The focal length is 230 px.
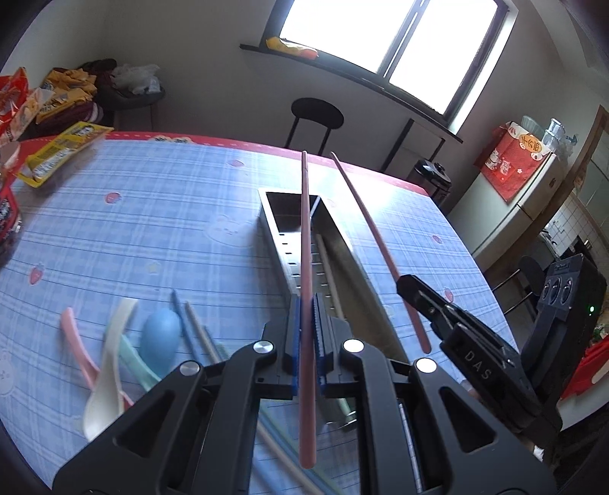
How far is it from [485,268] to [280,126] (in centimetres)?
197.8

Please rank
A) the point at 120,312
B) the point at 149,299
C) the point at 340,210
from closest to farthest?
the point at 120,312
the point at 149,299
the point at 340,210

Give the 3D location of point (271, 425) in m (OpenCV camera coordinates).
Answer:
(-0.028, 0.154, 0.155)

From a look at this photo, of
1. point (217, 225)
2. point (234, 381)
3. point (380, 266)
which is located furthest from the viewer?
point (380, 266)

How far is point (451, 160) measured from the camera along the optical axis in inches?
57.96

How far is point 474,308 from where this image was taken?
13.97 inches

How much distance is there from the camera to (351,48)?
37.24 inches

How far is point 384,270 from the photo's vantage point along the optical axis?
1.106 ft

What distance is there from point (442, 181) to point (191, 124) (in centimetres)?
138.0

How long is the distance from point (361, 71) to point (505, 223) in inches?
54.96

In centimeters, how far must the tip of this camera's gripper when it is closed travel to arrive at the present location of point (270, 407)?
11.7

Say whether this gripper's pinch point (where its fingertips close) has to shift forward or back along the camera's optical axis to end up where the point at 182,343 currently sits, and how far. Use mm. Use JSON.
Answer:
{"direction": "forward", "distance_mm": 47}

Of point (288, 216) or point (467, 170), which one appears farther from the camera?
point (467, 170)

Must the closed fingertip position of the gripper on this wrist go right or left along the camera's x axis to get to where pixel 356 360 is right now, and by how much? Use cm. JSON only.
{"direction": "right", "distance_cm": 1.8}

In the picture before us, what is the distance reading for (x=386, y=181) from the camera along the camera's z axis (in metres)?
0.577

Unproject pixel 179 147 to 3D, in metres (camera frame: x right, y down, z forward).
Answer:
(-0.240, -0.186, 0.377)

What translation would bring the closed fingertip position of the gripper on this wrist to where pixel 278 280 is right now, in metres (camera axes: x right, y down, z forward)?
(-0.029, 0.006, 0.130)

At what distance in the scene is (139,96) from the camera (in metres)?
0.599

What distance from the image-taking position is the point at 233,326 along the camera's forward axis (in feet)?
0.684

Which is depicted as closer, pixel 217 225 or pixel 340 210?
pixel 217 225

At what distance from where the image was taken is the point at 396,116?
1176mm

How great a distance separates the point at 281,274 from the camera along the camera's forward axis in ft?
0.820

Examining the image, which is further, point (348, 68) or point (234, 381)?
point (348, 68)

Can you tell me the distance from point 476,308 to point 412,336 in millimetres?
214

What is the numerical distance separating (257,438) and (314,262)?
0.216m

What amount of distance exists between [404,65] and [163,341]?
5.392 ft

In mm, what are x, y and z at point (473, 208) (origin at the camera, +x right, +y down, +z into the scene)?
(1324, -277, 1479)
